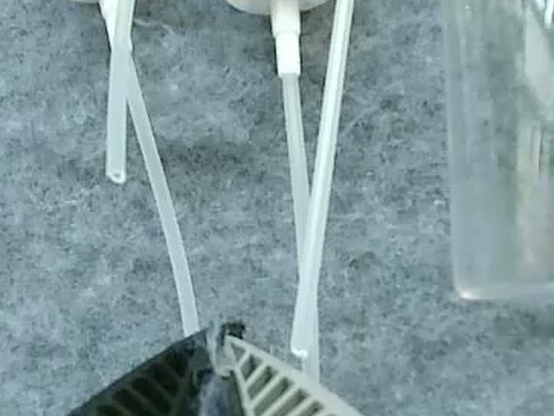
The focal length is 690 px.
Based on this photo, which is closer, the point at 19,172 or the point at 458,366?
the point at 458,366

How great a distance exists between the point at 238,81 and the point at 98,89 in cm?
3.1

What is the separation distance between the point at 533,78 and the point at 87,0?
92 millimetres

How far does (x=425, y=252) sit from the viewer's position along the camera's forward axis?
0.130m

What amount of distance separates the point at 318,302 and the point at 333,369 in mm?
13

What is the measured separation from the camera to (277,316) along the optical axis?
0.134 m

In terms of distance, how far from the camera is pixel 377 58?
136mm

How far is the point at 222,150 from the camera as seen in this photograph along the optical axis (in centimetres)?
14.0

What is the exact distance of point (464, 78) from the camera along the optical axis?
0.435 feet

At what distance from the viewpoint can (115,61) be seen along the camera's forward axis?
0.143 meters

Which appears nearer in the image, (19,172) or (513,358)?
(513,358)

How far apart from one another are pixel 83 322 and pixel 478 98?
90 millimetres

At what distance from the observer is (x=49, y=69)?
0.149m

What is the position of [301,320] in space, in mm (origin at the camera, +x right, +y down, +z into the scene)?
(5, 22, 133)

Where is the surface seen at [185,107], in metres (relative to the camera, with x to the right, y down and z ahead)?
(-0.019, -0.021, 0.142)

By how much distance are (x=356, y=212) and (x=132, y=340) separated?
2.08 inches

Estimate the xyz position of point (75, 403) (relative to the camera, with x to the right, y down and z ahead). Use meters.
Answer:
(-0.042, 0.041, 0.140)

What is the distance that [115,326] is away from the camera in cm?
14.0

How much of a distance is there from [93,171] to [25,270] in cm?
2.6

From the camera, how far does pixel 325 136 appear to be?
136mm
